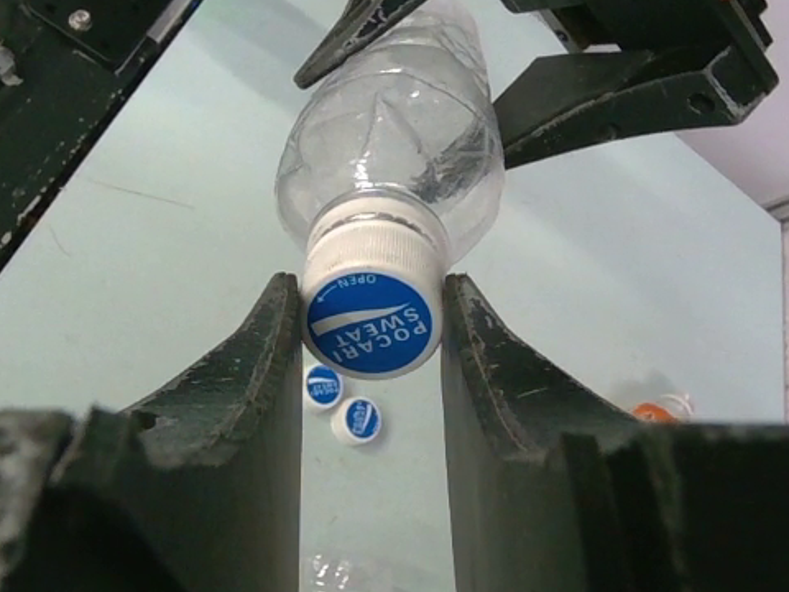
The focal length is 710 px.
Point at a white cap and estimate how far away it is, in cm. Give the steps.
Location: (375, 255)
Endpoints: (365, 377), (381, 197)
Span in the image = sqrt((381 - 365)^2 + (377 - 197)^2) = 181 px
Actual span: about 3.6 cm
Distance = focal length * actual span / span in the image = 710 * 3.6 / 181 = 14.1 cm
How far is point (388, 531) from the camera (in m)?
0.454
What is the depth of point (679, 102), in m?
0.199
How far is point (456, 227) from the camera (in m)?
0.171
